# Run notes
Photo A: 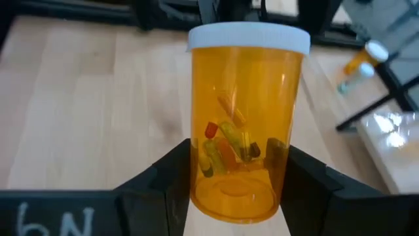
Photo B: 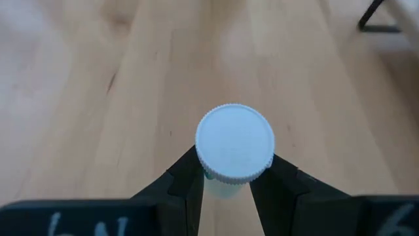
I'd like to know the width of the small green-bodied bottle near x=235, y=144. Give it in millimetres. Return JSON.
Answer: {"answer_mm": 26}
